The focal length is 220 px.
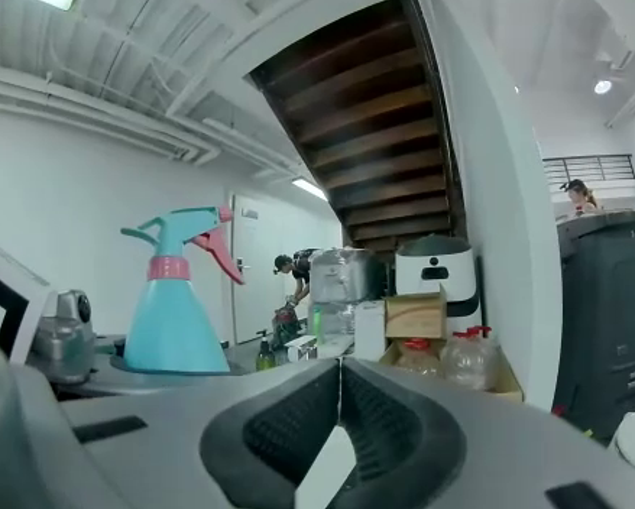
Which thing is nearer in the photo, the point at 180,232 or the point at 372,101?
the point at 180,232

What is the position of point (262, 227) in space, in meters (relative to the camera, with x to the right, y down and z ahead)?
(-0.813, -0.392, 3.199)

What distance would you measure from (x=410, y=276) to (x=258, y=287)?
2.267 metres

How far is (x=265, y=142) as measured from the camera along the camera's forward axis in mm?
2581

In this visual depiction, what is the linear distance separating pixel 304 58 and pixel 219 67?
2.027 feet

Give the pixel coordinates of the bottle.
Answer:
(180, 311)

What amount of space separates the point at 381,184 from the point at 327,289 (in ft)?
3.989

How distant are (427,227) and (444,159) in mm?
883

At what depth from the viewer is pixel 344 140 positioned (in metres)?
1.840

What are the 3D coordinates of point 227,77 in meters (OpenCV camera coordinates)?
(-0.708, -1.317, 1.342)

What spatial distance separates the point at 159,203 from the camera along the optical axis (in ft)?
6.923

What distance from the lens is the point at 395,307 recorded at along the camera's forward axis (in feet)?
3.713

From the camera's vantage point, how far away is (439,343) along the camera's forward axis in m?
0.982

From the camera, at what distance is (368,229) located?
2636 mm

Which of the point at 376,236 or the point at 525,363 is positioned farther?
the point at 376,236

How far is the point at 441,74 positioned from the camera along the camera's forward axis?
131.0cm

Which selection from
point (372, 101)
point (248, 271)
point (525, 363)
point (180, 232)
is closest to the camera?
point (180, 232)

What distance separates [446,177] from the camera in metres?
1.679
